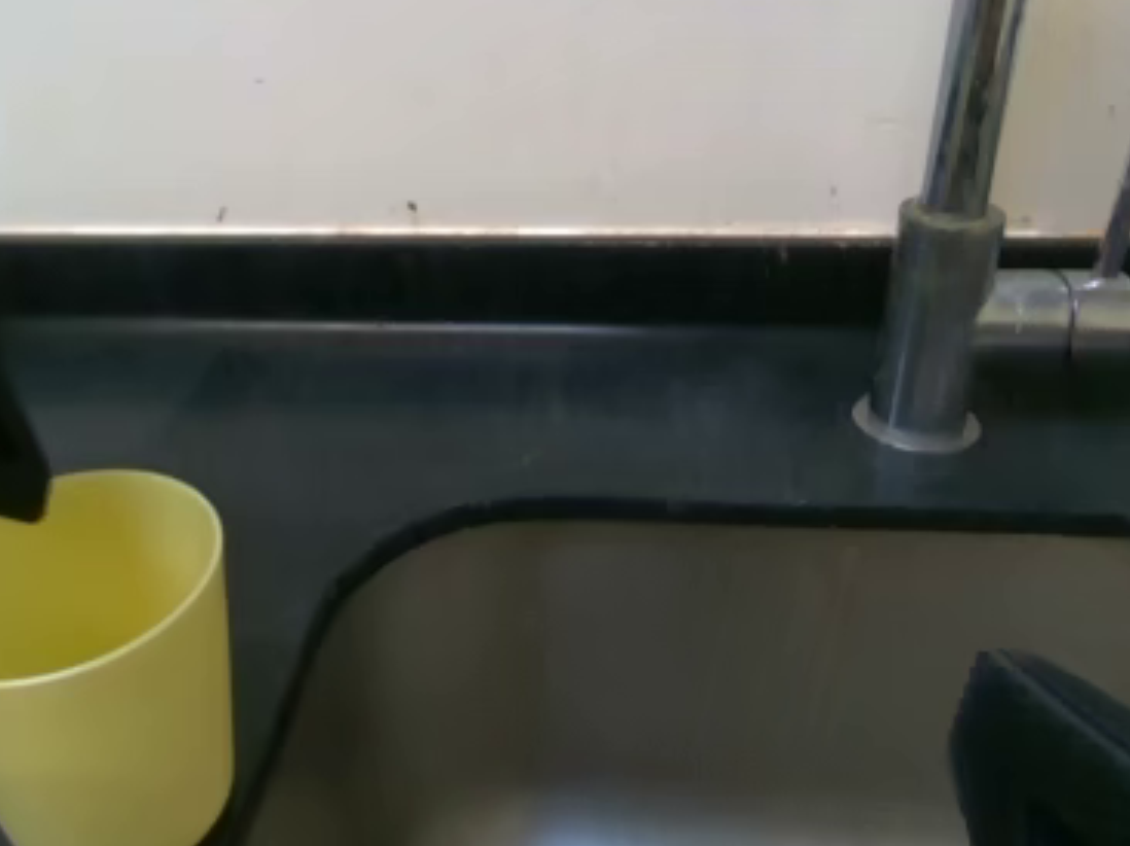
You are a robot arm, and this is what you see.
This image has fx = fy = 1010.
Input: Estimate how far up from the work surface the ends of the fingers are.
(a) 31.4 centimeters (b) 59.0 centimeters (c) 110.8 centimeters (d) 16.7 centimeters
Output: d
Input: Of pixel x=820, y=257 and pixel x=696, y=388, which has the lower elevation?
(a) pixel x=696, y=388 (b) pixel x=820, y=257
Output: a
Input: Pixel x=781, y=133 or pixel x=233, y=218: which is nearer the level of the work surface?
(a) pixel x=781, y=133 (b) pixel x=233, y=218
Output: b
